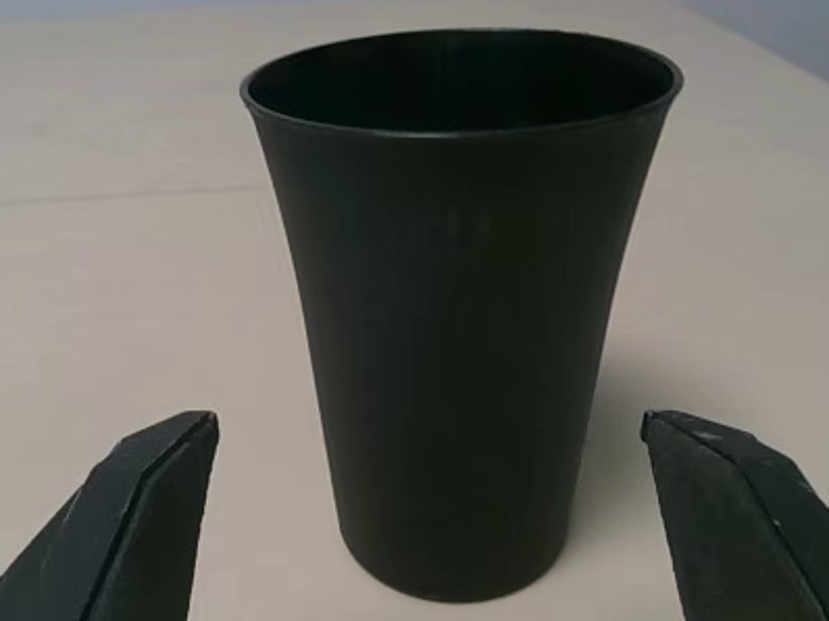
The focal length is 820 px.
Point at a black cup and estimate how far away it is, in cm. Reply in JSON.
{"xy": [473, 396], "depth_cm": 16.8}
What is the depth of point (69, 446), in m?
0.27
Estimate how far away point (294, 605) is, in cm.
21.2
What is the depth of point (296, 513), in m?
0.24
